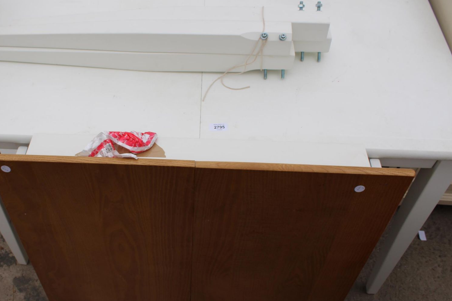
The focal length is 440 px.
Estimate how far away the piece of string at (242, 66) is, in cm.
124.0
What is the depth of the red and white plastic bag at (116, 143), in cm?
105.5
